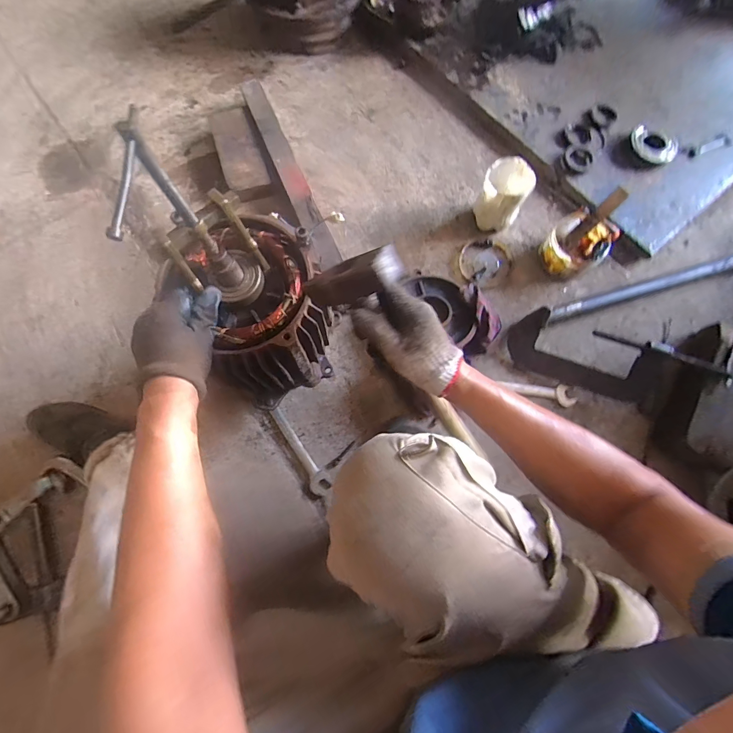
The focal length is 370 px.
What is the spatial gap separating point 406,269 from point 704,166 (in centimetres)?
72.9

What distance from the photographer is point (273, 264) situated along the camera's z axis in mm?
471

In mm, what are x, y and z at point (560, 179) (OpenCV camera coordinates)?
(442, -425, 831)

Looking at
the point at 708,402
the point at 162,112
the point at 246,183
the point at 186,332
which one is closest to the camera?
the point at 186,332

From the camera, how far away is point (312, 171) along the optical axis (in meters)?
0.87

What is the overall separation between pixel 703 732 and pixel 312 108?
1.14 meters

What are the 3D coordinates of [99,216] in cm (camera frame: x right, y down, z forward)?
(-59.6, -33.5, 81.5)

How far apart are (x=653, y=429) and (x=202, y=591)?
0.78 metres

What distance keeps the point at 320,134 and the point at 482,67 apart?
1.423 feet

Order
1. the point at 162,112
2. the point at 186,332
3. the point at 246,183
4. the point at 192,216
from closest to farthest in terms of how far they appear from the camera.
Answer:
the point at 192,216, the point at 186,332, the point at 246,183, the point at 162,112

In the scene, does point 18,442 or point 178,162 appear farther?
point 178,162

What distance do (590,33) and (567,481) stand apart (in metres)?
1.13

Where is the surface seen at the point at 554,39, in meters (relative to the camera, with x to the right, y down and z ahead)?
(0.473, -0.823, 0.919)

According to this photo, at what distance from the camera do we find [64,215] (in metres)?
0.82

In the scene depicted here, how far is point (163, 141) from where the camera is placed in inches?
34.39

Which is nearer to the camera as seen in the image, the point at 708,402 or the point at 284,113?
the point at 708,402

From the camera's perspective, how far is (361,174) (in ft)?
2.85

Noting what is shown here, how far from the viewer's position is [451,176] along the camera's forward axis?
86.8cm

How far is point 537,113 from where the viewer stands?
0.89m

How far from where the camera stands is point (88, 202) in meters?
0.82

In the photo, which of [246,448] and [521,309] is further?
[521,309]

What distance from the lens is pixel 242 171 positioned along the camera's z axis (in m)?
0.80

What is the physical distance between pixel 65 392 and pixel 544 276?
100.8 centimetres
